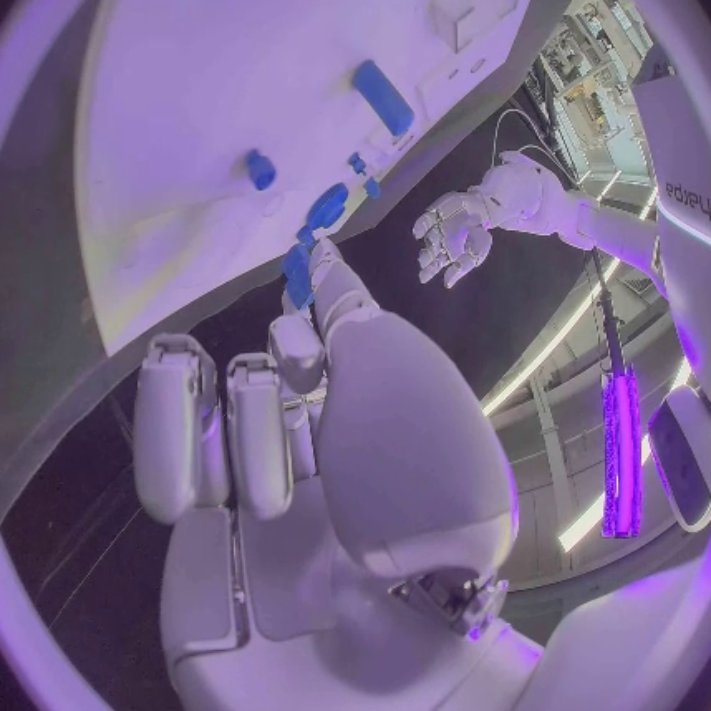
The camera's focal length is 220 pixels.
The spot at <388, 103> sits 0.084 metres from the camera.
The spot at <444, 338> sits 1.220 metres from the camera.
The z-distance from the camera to the spot at <418, 295> is 1.150 metres.
The spot at <547, 300> sits 1.095 metres from the camera.
